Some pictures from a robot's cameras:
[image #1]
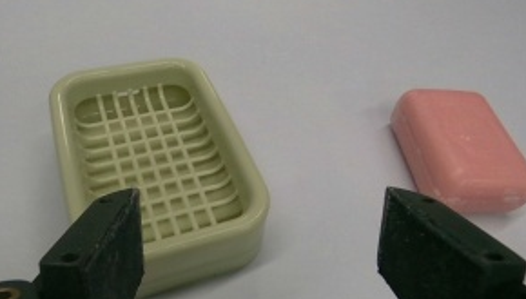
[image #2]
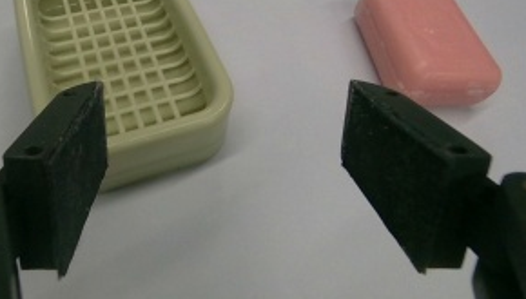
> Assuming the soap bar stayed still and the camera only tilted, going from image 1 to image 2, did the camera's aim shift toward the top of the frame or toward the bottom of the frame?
Toward the bottom of the frame.
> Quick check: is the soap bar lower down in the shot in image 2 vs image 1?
No.
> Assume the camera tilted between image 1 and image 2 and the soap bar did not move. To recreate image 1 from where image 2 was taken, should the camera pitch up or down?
Up.
